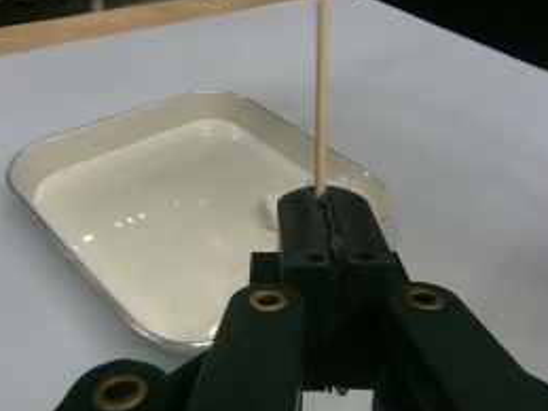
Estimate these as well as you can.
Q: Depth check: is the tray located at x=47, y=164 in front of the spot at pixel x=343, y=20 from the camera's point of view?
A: Yes.
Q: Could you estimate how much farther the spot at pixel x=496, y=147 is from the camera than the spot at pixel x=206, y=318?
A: Approx. 14.7 cm.
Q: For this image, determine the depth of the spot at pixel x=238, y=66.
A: Approx. 37.6 cm.
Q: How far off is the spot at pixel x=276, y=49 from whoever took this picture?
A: Approx. 41.3 cm.
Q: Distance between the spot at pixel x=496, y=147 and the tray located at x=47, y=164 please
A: Approx. 29.9 cm.
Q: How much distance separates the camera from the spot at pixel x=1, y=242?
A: Approx. 20.9 cm.
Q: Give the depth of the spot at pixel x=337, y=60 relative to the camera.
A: Approx. 41.5 cm.
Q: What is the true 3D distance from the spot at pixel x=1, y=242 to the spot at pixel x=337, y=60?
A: Approx. 31.2 cm.
